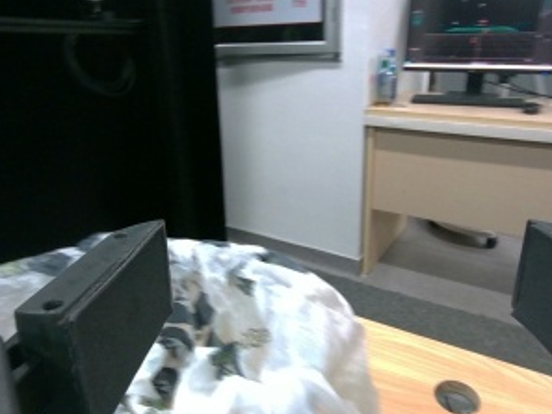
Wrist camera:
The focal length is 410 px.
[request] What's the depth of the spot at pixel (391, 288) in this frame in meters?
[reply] 1.63
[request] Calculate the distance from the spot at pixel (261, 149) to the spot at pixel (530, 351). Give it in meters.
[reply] 1.28
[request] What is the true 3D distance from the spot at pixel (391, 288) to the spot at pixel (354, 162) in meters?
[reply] 0.54
